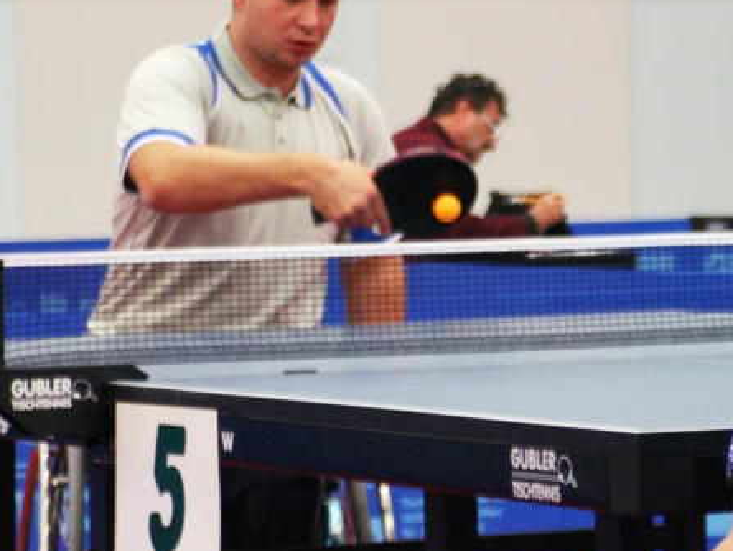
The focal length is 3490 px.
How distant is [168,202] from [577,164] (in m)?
15.6

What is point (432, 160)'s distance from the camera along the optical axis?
5.15 metres

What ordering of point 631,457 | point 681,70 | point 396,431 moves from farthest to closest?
point 681,70 → point 396,431 → point 631,457

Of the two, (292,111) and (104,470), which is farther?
(292,111)

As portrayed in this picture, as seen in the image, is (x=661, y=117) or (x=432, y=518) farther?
(x=661, y=117)

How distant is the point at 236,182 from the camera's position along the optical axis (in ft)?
16.5

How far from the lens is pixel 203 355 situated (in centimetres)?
490

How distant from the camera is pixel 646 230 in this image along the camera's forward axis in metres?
15.2

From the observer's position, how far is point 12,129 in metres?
19.1

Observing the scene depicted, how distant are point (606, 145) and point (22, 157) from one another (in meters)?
3.74

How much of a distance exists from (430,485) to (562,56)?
1726 cm

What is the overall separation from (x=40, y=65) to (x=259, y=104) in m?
13.5

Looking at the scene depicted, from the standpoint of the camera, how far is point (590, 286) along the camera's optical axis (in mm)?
8211

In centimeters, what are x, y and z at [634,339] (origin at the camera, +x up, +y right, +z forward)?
(-10, 41, 526)

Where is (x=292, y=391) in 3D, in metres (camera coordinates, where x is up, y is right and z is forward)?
(-0.13, -0.09, 4.02)

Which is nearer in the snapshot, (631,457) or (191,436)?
(631,457)

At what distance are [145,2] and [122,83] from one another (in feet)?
1.57

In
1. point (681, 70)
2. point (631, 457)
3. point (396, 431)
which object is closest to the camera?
point (631, 457)

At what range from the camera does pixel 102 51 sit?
63.5 feet

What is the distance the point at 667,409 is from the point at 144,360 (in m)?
1.47

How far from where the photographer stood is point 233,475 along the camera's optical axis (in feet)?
18.9

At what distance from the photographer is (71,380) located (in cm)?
431

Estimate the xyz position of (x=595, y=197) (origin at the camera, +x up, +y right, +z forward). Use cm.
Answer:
(47, 136, 2075)
